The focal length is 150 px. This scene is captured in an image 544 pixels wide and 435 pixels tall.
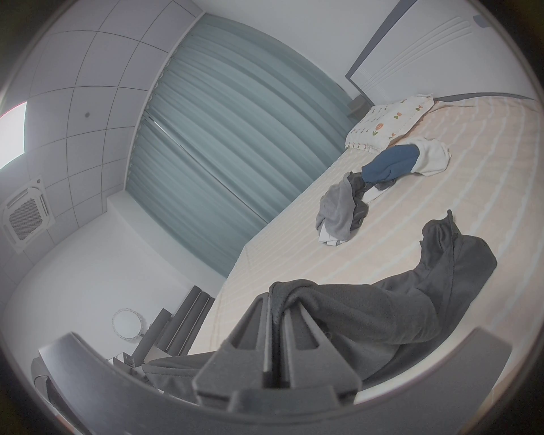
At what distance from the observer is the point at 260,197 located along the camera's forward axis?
1776 mm

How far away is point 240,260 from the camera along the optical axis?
1410 mm

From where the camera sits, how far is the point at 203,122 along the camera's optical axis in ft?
4.815

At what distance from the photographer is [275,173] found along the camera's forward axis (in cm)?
161.1

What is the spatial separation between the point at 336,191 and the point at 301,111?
1.251 m

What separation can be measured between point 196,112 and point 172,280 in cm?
271.1

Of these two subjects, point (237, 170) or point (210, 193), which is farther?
point (210, 193)

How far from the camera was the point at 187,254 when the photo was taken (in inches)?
98.73

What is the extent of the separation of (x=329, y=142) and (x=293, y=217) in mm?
945

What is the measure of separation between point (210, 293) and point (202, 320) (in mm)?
519

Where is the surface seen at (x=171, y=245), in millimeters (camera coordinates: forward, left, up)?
(2390, 1859, -515)

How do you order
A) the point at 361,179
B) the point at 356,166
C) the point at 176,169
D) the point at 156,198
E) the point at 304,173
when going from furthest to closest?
the point at 156,198, the point at 176,169, the point at 304,173, the point at 356,166, the point at 361,179

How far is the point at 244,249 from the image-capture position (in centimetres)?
160.2

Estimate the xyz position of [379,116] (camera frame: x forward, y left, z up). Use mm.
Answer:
(659, -667, 624)

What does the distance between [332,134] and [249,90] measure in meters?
0.992

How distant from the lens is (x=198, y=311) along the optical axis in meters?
2.013

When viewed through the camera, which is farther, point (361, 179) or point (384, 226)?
point (361, 179)

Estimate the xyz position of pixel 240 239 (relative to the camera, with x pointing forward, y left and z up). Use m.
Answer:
(2.147, 0.456, -0.327)

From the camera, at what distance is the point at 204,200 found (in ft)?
6.403

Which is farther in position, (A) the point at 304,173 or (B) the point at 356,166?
(A) the point at 304,173

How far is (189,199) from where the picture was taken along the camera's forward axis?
199.4 centimetres

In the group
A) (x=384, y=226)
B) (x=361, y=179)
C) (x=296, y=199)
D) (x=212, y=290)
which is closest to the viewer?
(x=384, y=226)

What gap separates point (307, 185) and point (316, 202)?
77.2cm
